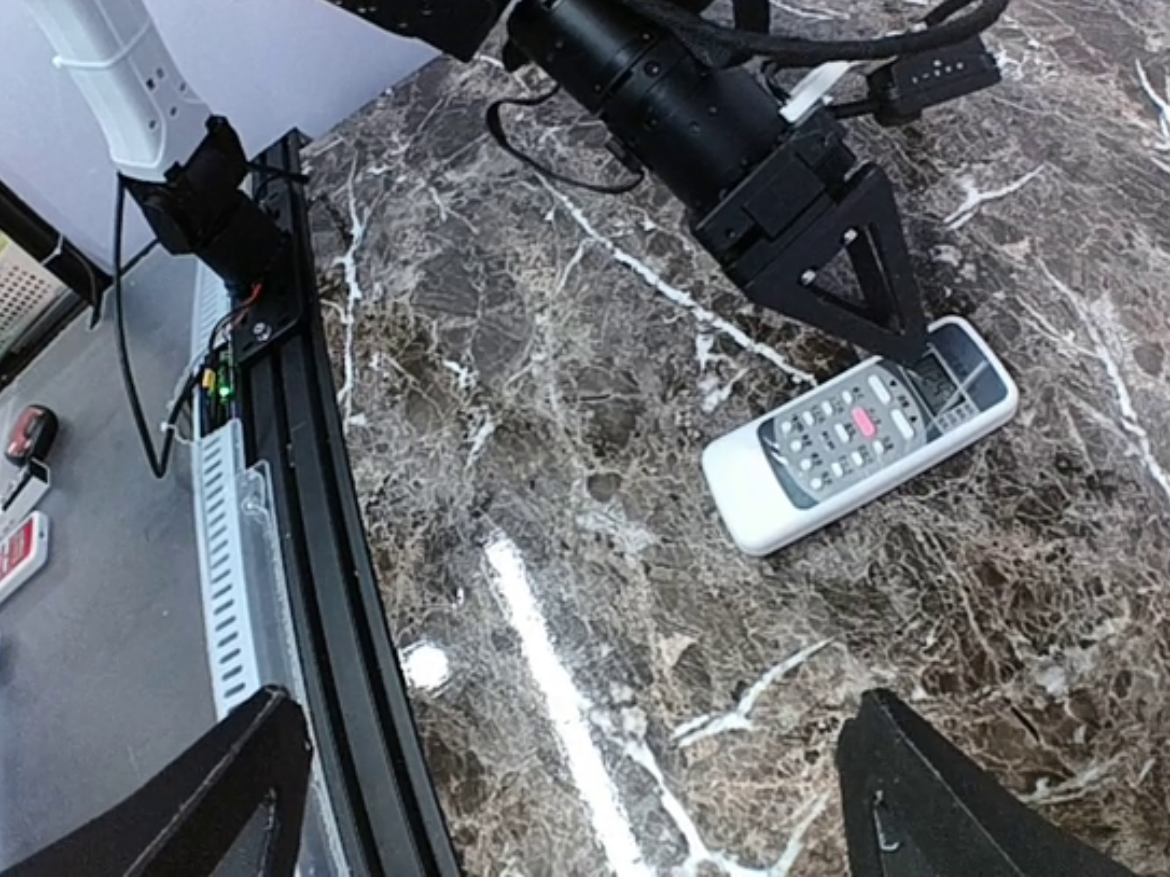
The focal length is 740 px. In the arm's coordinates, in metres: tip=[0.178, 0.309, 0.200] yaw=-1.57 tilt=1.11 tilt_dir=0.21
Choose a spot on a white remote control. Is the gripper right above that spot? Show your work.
White remote control: at (884, 423)
Where the gripper would land: (776, 778)
Offset right in the picture ≈ 0.062 m
Offset up in the picture ≈ 0.131 m
Picture right, in the arm's axes = (cos(yaw), sin(yaw)) = (cos(-1.57), sin(-1.57)) = (0.001, -1.000)
Picture up, in the arm's axes = (-sin(yaw), cos(yaw)) = (1.000, 0.001)
Move = offset right · picture right + offset up · picture up = 0.062 · (0.001, -1.000) + 0.131 · (1.000, 0.001) = (0.131, -0.062) m
Target = tip + move = (0.178, 0.309) + (0.131, -0.062) = (0.309, 0.247) m
Distance to move = √(0.131² + (-0.062)²) = 0.145 m
Lined up (within 0.02 m)? 0.145 ≥ 0.02, so no
